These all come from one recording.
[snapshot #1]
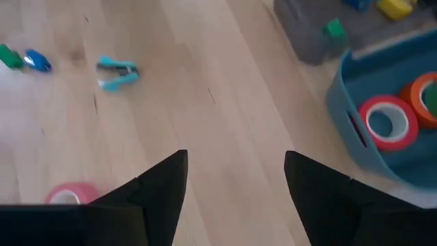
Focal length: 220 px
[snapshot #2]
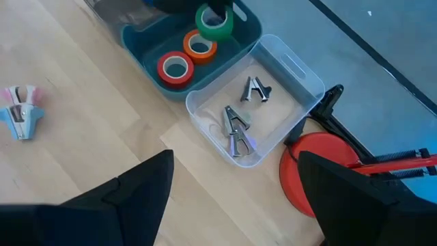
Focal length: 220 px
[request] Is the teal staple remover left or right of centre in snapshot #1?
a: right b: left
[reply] b
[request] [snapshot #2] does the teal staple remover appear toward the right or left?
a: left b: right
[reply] a
